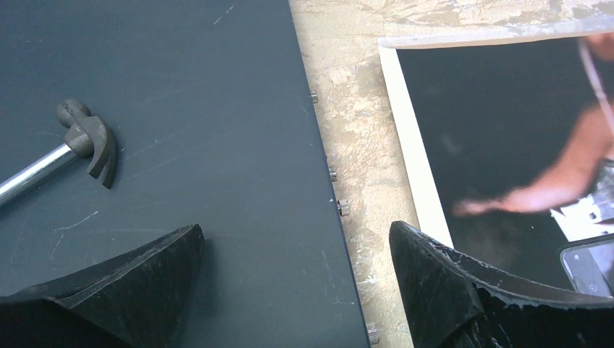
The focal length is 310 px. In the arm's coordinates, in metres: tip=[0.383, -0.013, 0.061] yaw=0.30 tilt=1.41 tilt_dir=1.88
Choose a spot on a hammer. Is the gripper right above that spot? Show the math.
Hammer: at (88, 138)
Where the gripper would land: (296, 233)
Error right in the picture ≈ -0.120 m
Error up in the picture ≈ 0.056 m
Picture right, in the arm's axes = (cos(yaw), sin(yaw)) = (cos(0.30), sin(0.30)) = (0.955, 0.296)
Picture up, in the arm's axes = (-sin(yaw), cos(yaw)) = (-0.296, 0.955)
Move = error right × picture right + error up × picture up = -0.120 × (0.955, 0.296) + 0.056 × (-0.296, 0.955) = (-0.131, 0.018) m
New position = tip + move = (0.383, -0.013) + (-0.131, 0.018) = (0.252, 0.005) m
Length of the move = √((-0.131)² + 0.018²) = 0.132 m
Lined up (within 0.02 m)? 0.132 ≥ 0.02, so no
